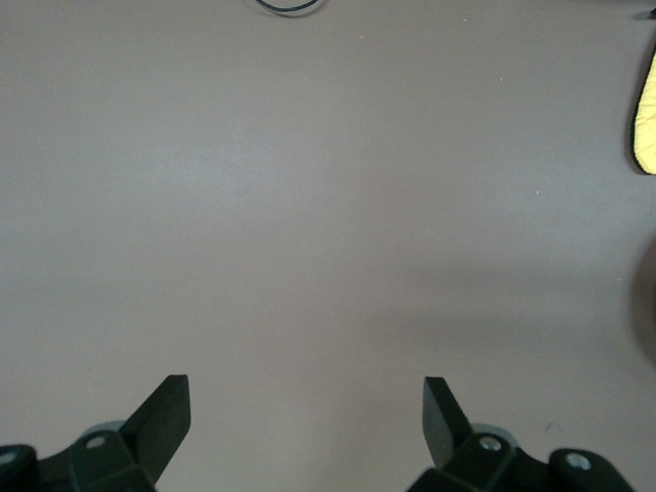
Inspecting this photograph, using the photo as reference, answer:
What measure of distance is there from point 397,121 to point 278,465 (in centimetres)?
59.6

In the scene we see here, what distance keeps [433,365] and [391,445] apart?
153 millimetres

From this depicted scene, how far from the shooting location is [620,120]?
0.596m

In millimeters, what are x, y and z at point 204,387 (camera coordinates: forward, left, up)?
(659, 211, -229)

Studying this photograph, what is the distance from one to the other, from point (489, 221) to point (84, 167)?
2.134ft

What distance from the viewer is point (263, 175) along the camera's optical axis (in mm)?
624

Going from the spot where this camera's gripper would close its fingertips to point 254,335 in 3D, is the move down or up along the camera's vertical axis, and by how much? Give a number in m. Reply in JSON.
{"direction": "down", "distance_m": 0.077}

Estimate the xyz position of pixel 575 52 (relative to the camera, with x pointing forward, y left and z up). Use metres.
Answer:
(0.590, -0.366, 0.296)

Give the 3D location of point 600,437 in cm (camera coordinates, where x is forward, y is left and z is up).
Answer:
(63.8, -43.6, -30.3)

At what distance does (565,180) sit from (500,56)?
0.213m

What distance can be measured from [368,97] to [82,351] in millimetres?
626

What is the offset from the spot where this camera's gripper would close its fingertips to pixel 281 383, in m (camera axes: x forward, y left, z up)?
(0.488, 0.072, -0.157)

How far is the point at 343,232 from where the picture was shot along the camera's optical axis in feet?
2.052

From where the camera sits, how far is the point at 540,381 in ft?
2.081

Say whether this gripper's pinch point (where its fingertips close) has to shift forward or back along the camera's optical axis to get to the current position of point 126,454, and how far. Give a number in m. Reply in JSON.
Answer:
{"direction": "back", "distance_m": 0.063}

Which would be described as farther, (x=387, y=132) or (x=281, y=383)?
(x=281, y=383)

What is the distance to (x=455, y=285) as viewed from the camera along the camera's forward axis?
626 mm

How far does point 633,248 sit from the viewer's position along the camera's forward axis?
2.006 ft

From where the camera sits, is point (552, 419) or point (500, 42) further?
point (552, 419)

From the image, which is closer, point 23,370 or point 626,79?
point 626,79

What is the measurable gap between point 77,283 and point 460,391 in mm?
654

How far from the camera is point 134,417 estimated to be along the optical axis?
0.120 meters

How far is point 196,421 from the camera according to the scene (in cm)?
66.5

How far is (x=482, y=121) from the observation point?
604mm

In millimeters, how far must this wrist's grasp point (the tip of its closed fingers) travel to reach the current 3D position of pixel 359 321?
479
